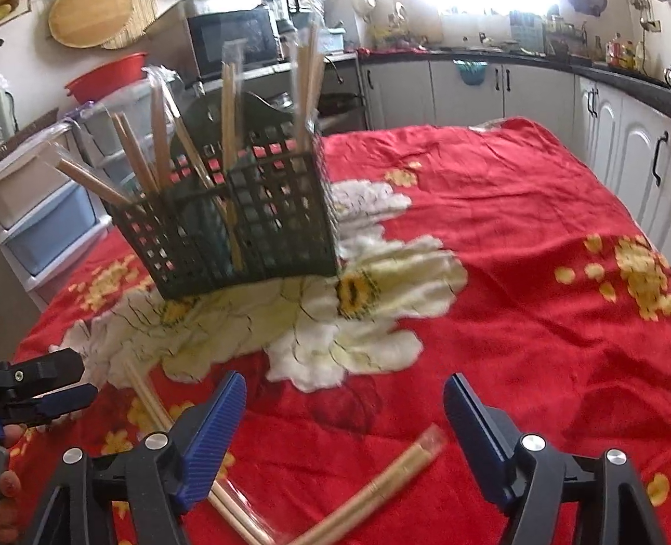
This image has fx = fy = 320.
- How far does the basket at x=239, y=225 sit from the spot at x=599, y=407? No need to be exact.
- 26 centimetres
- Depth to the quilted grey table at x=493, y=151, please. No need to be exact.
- Not visible
- If you measured from the camera, would the table at x=530, y=246 or the spot at x=433, y=399 be closer?
- The spot at x=433, y=399
- Note to self: check how much farther the spot at x=344, y=174 is from the camera than the spot at x=491, y=372. No need to be exact.
- 25 centimetres
